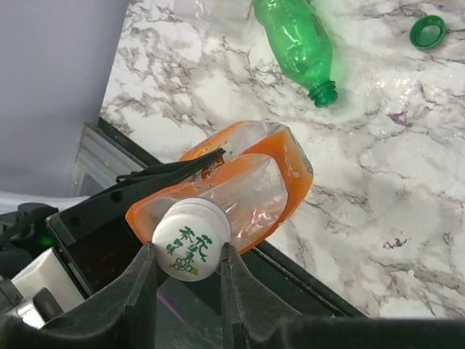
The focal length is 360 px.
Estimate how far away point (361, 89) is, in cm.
39.8
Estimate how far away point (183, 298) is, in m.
0.606
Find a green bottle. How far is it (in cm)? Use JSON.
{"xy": [299, 40], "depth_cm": 38.5}
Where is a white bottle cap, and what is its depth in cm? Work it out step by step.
Pixel: (190, 236)
Opposite edges: (174, 276), (207, 200)
Apparent size = √((207 - 174)² + (276 - 200)²) = 83 px
Real size ≈ 3.4 cm
Distance from the camera = focal length · real size / apparent size = 360 · 3.4 / 83 = 14.7 cm
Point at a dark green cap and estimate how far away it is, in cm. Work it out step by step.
Pixel: (428, 32)
Opposite edges: (414, 25), (442, 39)
Apparent size = √((442 - 414)² + (39 - 25)²) = 31 px
Real size ≈ 3.0 cm
Distance from the camera = focal length · real size / apparent size = 360 · 3.0 / 31 = 34.8 cm
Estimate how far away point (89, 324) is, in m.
0.071
